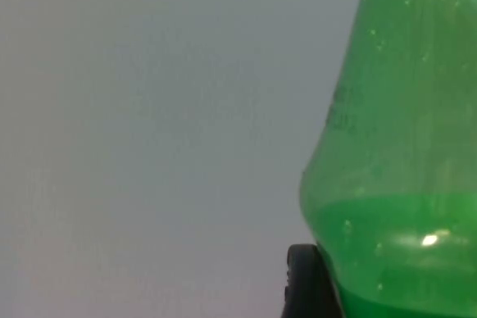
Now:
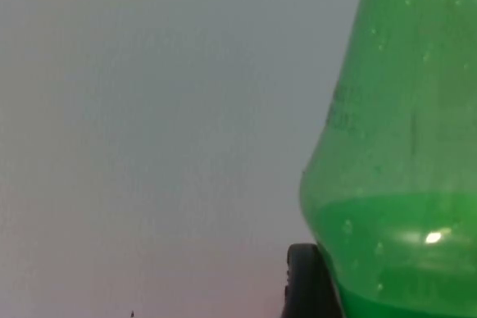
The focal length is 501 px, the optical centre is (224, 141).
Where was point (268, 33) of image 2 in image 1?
[293, 224]
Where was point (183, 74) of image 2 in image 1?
[227, 284]
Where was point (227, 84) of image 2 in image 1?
[262, 279]
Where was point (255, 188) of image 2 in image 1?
out of view
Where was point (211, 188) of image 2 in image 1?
out of view
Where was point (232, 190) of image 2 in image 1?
out of view
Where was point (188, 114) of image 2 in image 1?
[231, 315]
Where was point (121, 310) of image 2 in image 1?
out of view
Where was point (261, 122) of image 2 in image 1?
hidden
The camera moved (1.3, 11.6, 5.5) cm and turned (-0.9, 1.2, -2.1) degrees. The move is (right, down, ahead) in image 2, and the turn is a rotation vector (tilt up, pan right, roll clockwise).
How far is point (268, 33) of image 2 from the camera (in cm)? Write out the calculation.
In image 1: (293, 224)
Lens distortion: small
Corrected for the turn = (293, 224) rotated by (0.9, -1.2, 2.1) degrees = (279, 218)
Disparity in y = 218 - 33 = 185 px
Pixels from centre = 218 - 141 = 77 px
Depth = (focal length * move down - pixels from centre * move ahead) / disparity = (501 * 11.6 - 77 * 5.5) / 185 = (5811.6 - 423.5) / 185 = 5388.1 / 185 = 29.1 cm
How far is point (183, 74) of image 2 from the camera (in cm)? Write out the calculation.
In image 1: (227, 284)
Lens distortion: small
Corrected for the turn = (227, 284) rotated by (0.9, -1.2, 2.1) degrees = (211, 275)
Disparity in y = 275 - 74 = 201 px
Pixels from centre = 275 - 141 = 134 px
Depth = (focal length * move down - pixels from centre * move ahead) / disparity = (501 * 11.6 - 134 * 5.5) / 201 = (5811.6 - 737) / 201 = 5074.6 / 201 = 25.2 cm
